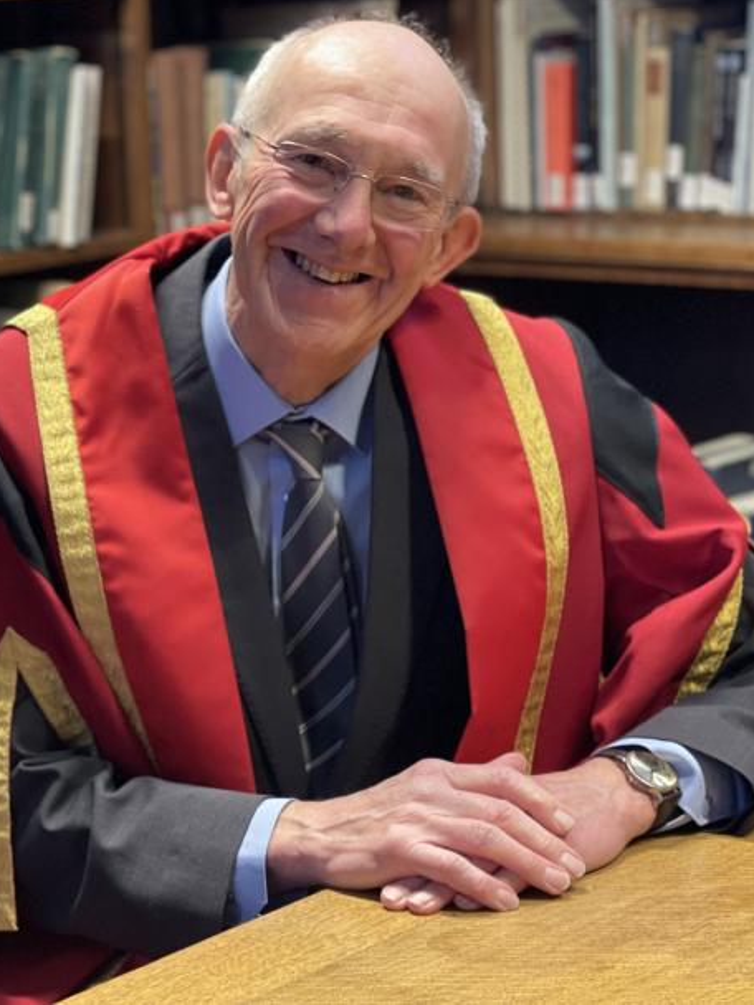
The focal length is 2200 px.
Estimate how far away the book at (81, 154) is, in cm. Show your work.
Edges: (86, 63), (72, 246)
Real size ≈ 28.6 cm
Size in pixels = sqrt((86 - 72)^2 + (246 - 63)^2) = 184 px
Distance = focal length * real size / size in pixels = 2200 * 28.6 / 184 = 342.0 cm
